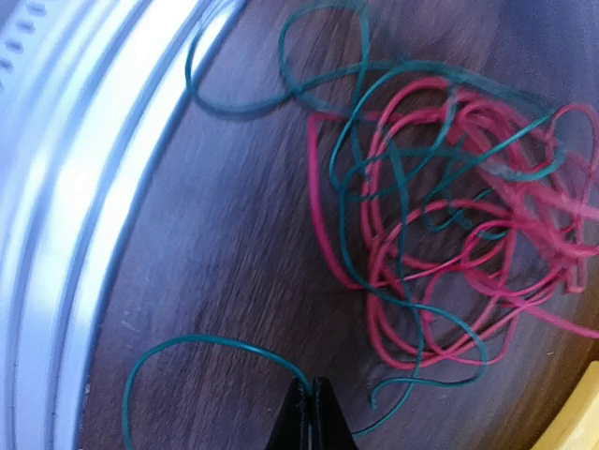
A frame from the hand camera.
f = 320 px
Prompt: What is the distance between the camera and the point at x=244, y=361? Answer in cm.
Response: It's 12.3 cm away.

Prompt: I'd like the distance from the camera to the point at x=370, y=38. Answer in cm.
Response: That's 12.8 cm.

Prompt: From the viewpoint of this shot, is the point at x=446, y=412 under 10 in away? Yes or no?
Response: Yes

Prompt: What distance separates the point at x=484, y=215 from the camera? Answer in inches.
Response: Close to 5.4 in.

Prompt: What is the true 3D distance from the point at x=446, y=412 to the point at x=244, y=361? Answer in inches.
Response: About 4.4 in apart.

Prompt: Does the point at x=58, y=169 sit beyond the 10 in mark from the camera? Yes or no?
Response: No

